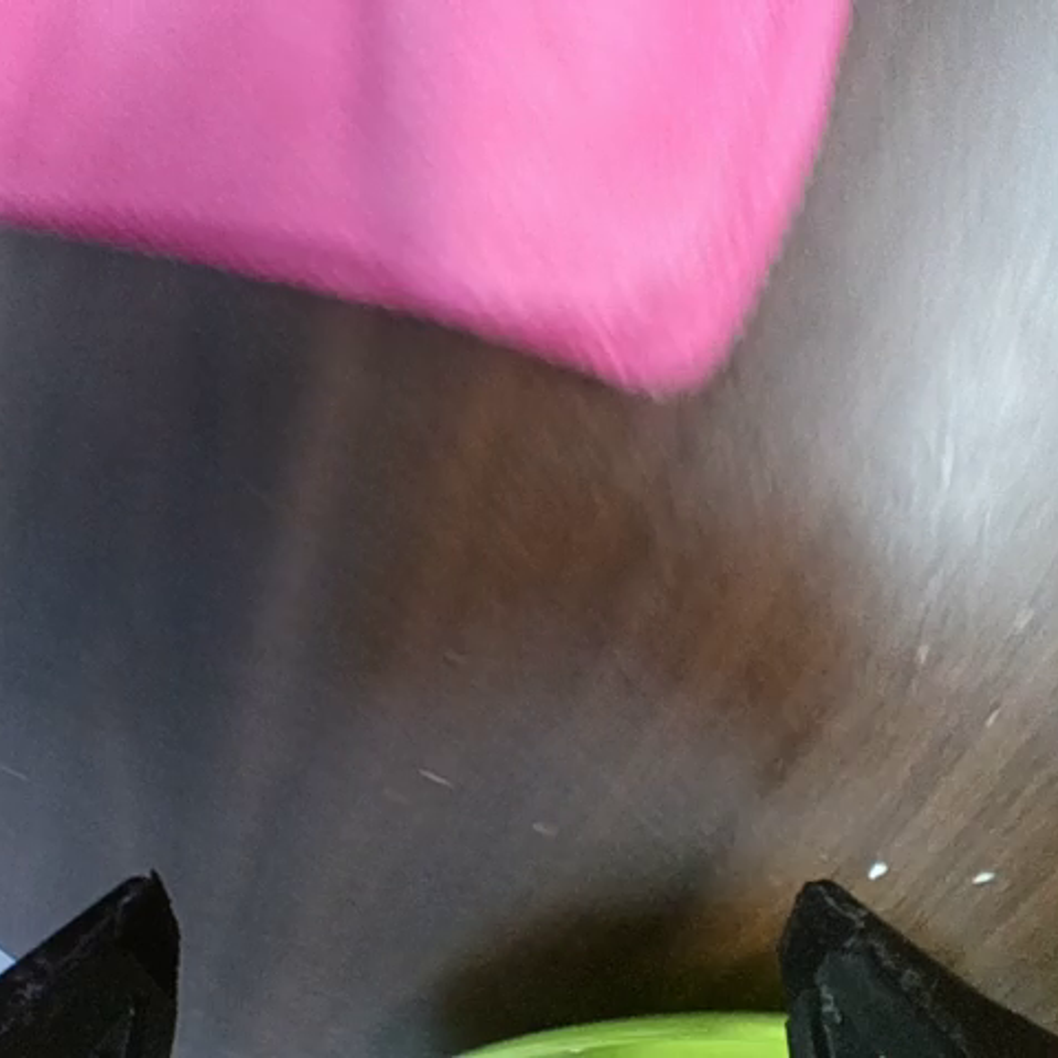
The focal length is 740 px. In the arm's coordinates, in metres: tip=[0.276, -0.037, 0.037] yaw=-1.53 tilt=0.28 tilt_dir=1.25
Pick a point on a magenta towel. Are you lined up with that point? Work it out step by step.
Magenta towel: at (567, 181)
Where the gripper would land: (523, 813)
Gap right in the picture ≈ 0.006 m
Gap up in the picture ≈ 0.095 m
Picture right, in the arm's axes = (cos(yaw), sin(yaw)) = (cos(-1.53), sin(-1.53)) = (0.041, -0.999)
Picture up, in the arm's axes = (-sin(yaw), cos(yaw)) = (0.999, 0.041)
Move = gap right × picture right + gap up × picture up = 0.006 × (0.041, -0.999) + 0.095 × (0.999, 0.041) = (0.095, -0.002) m
New position = tip + move = (0.276, -0.037) + (0.095, -0.002) = (0.371, -0.039) m
Distance to move = √(0.095² + (-0.002)²) = 0.095 m
Lined up (within 0.02 m)? 0.095 ≥ 0.02, so no
